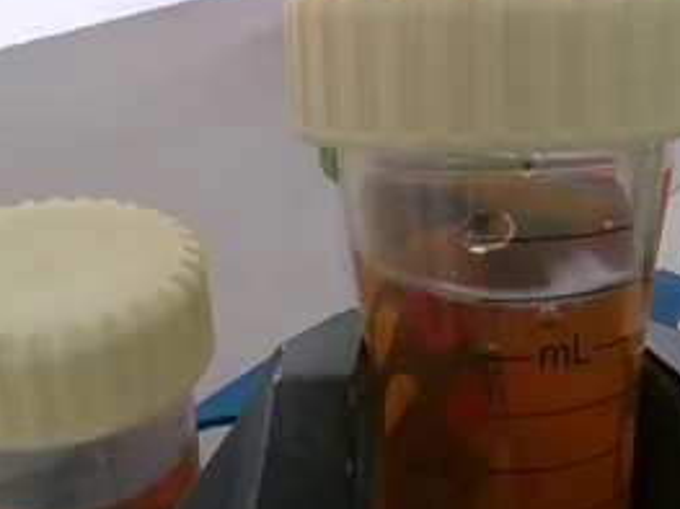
- is pixel (102,288) nearer to camera compared to pixel (673,96)
Yes or no?
= no
- How far is the cream screw cap at (502,65) from where the picture was taken (cm)?
= 6.9
- Depth reading at pixel (451,226) (cm)?
= 7.5
- Of pixel (484,468) and pixel (135,332), which has the smaller depth?
= pixel (484,468)
